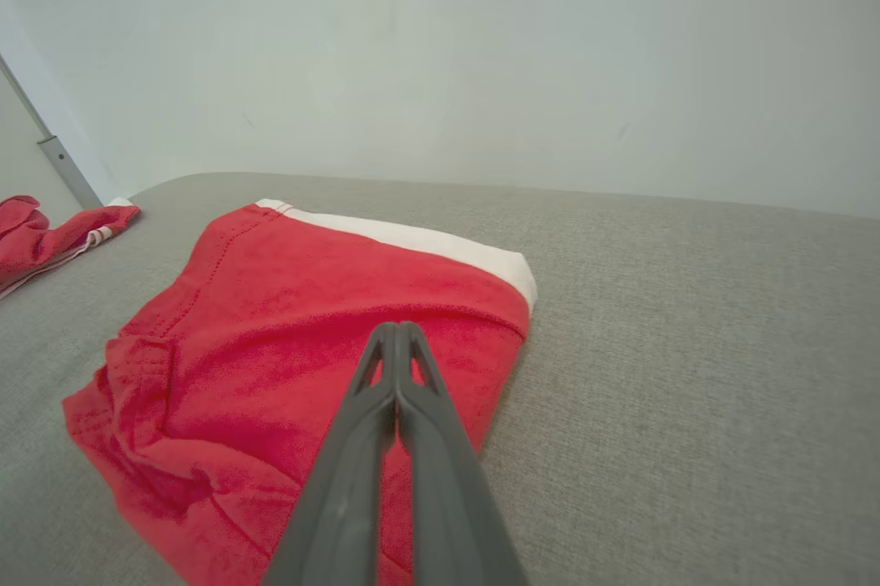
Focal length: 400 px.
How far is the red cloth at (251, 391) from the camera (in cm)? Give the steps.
Physical span: about 15.4 cm
Endpoints: (107, 480), (462, 263)
Span in pixels = sqrt((462 - 107)^2 + (480 - 263)^2) = 416 px
Distance from the camera = focal length * physical span / span in pixels = 400 * 15.4 / 416 = 14.8 cm
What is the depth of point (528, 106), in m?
0.441
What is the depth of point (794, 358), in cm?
16.6
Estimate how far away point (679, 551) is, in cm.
12.2
